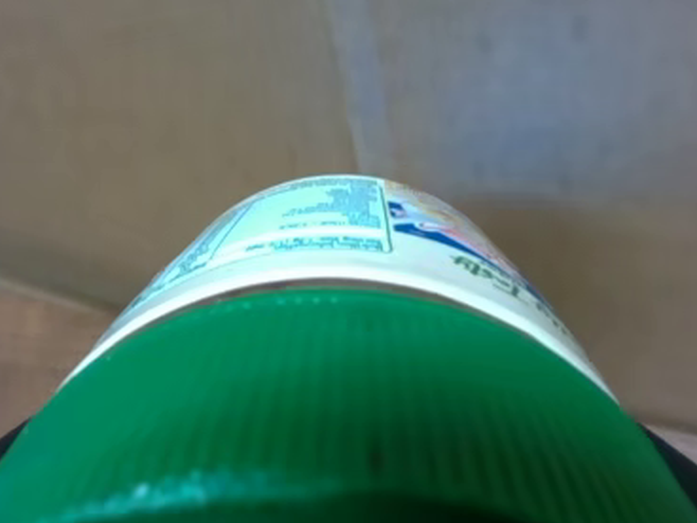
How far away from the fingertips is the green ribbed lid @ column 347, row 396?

1.6 in

